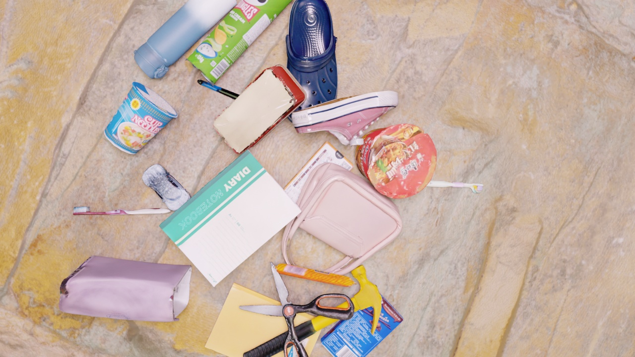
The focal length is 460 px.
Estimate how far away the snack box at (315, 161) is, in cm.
91.1
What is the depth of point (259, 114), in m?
0.796
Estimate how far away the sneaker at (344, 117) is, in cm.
84.9
